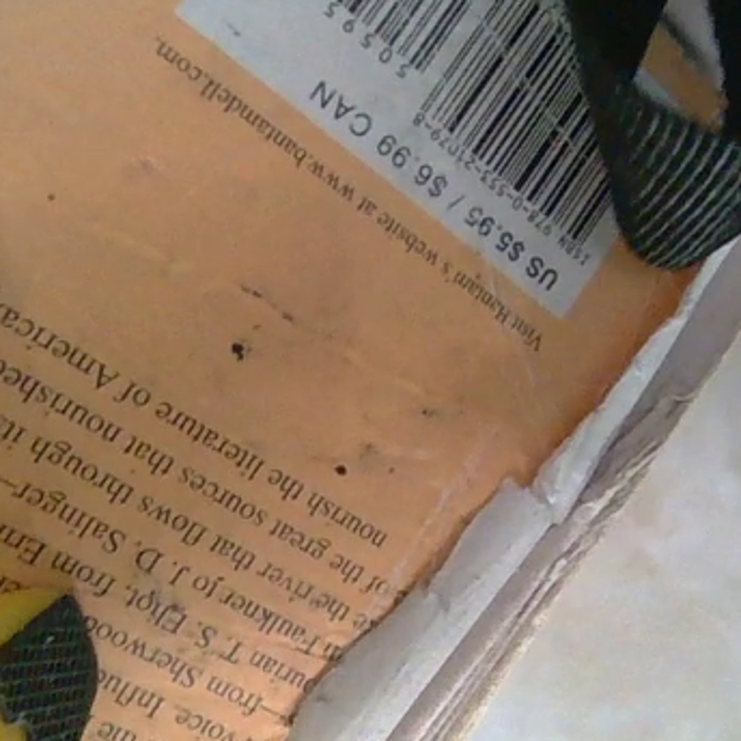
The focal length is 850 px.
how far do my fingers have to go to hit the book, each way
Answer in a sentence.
I'd say 28 millimetres left, 28 millimetres up and 16 millimetres forward.
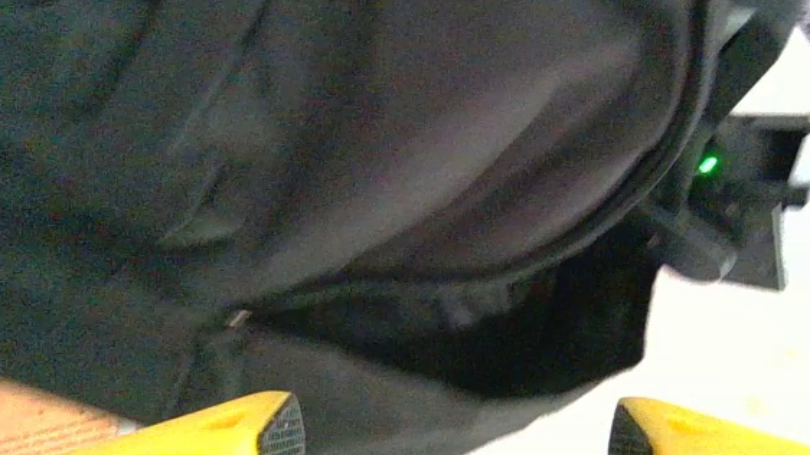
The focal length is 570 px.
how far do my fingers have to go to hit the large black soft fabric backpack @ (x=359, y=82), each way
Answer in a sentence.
I'd say 30 millimetres left, 32 millimetres up and 106 millimetres forward.
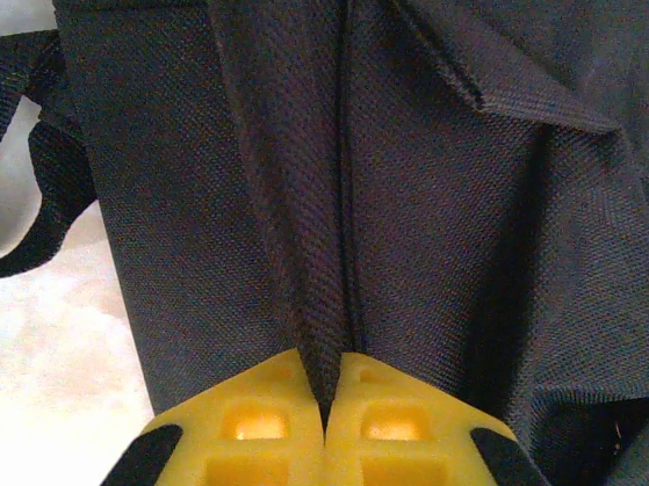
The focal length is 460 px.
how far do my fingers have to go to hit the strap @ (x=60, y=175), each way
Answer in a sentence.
I'd say 75 millimetres left, 25 millimetres up and 50 millimetres forward.
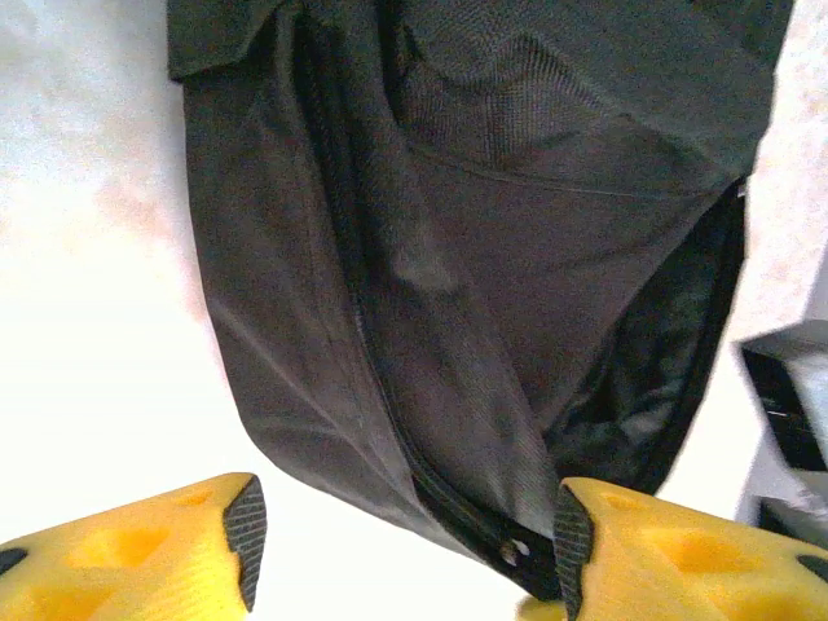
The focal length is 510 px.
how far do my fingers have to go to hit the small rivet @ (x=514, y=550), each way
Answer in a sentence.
I'd say 32 millimetres right, 60 millimetres down and 38 millimetres forward.
